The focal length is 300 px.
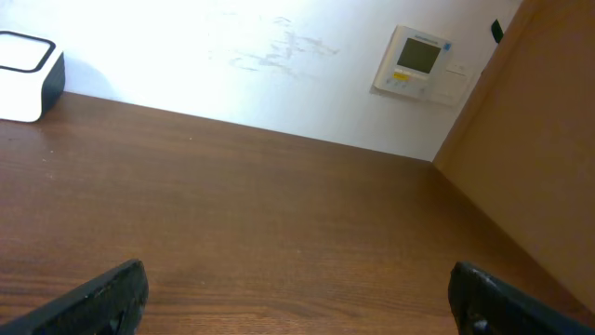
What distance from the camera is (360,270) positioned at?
357mm

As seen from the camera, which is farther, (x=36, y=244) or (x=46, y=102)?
(x=46, y=102)

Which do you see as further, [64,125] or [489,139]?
[489,139]

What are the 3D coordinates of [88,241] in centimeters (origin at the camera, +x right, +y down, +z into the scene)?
(-19.7, 7.2, 28.5)

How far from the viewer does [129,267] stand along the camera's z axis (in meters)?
0.087

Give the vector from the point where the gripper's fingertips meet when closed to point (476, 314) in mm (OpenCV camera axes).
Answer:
(49, 5, -15)

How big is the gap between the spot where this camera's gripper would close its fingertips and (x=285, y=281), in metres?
0.233

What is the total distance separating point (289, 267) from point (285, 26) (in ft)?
1.409

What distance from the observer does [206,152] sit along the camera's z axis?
1.614 feet

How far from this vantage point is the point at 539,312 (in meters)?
0.063

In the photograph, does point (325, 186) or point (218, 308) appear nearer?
point (218, 308)

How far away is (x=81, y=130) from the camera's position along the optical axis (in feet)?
1.450

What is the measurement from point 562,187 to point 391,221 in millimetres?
293

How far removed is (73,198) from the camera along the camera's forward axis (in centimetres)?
32.6

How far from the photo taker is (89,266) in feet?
0.867

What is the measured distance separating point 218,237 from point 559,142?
1.886 feet

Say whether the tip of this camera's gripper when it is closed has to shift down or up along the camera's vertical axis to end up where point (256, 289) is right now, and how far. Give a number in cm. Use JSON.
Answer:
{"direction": "down", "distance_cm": 8.5}

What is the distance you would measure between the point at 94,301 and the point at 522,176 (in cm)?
67.2

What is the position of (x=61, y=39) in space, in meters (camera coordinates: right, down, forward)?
(-0.387, -0.211, 0.496)

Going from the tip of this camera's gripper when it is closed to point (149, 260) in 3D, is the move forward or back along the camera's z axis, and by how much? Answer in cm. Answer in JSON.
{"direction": "forward", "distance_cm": 19.2}

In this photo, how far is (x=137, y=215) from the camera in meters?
0.332

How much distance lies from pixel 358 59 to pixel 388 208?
30.6 cm

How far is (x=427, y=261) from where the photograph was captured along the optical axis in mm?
410

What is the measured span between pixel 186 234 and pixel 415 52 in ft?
1.840

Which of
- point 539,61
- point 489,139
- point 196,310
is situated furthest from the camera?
point 489,139

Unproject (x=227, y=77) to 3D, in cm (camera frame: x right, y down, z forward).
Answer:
(-12.9, -17.0, 57.7)

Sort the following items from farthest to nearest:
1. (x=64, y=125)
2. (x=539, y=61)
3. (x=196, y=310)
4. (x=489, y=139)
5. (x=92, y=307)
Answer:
(x=489, y=139)
(x=539, y=61)
(x=64, y=125)
(x=196, y=310)
(x=92, y=307)
